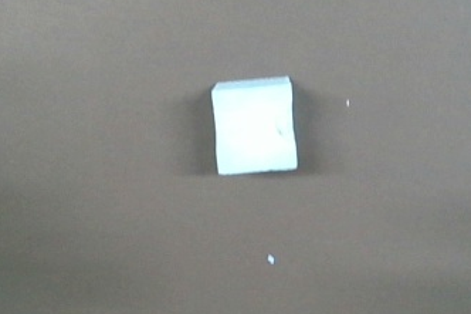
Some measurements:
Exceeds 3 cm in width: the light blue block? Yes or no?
yes
